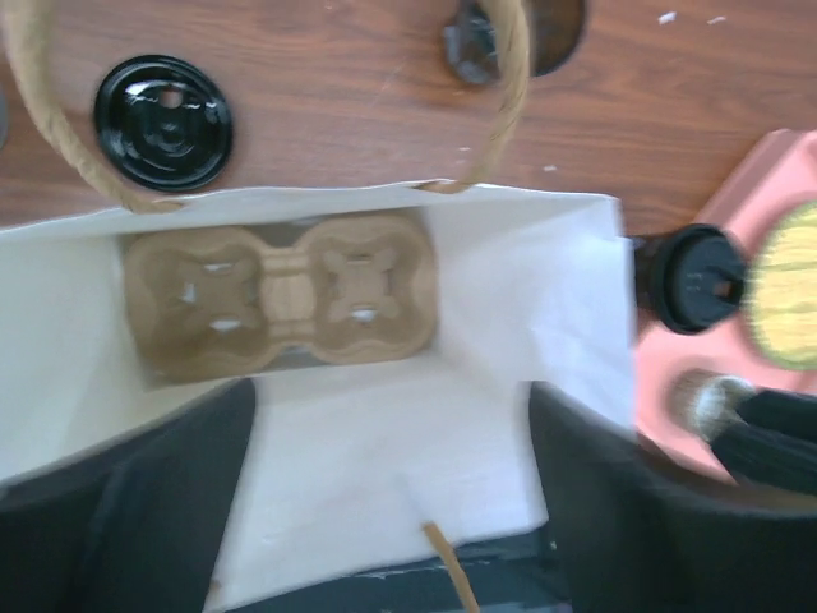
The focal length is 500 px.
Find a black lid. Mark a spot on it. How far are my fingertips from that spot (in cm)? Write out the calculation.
Where the fingertips would meet: pixel (389, 393), depth ≈ 14.8 cm
Black lid: pixel (162, 121), depth ≈ 35.1 cm
Ahead = object depth − fingertip depth = 35.1 − 14.8 = 20.3 cm
Right of the fingertips ≈ -17.3 cm
Down from the fingertips ≈ -15.9 cm
Straight-line distance = √(ahead² + right² + down²) = √(20.3² + (-17.3)² + (-15.9)²) = 31.1 cm
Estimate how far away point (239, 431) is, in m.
0.134
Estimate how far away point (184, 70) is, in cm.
33.3
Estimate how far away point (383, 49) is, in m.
0.391
